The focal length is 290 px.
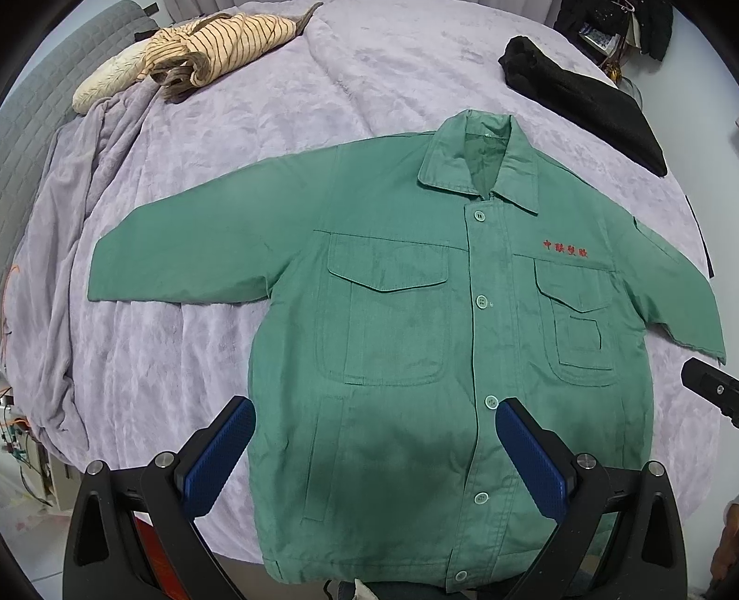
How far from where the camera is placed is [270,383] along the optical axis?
263 mm

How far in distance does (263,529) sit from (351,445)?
148 mm

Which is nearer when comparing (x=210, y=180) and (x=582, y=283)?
(x=582, y=283)

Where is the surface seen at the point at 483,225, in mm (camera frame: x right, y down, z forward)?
(138, -92, 321)

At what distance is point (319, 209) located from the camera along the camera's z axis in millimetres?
328

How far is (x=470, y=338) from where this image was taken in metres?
0.280

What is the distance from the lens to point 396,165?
34.2 centimetres

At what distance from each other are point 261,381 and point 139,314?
227mm

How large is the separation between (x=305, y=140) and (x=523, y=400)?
17.50 inches

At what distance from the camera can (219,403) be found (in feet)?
0.894

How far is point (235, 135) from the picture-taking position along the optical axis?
0.405 metres

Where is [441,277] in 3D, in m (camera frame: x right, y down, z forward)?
(0.078, -0.025, 0.304)

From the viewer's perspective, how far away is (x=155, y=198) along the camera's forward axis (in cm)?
37.4

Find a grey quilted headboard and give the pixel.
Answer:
[39,105]

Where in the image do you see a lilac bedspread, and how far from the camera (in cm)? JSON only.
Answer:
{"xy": [201, 148], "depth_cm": 40.5}

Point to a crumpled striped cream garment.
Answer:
(216, 44)

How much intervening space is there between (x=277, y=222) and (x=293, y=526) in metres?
0.349

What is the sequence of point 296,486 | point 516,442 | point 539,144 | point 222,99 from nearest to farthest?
1. point 516,442
2. point 296,486
3. point 539,144
4. point 222,99

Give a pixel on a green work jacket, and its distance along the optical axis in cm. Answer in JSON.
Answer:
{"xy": [398, 333], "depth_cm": 28.5}

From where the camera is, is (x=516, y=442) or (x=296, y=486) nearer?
(x=516, y=442)

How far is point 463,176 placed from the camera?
0.342 meters
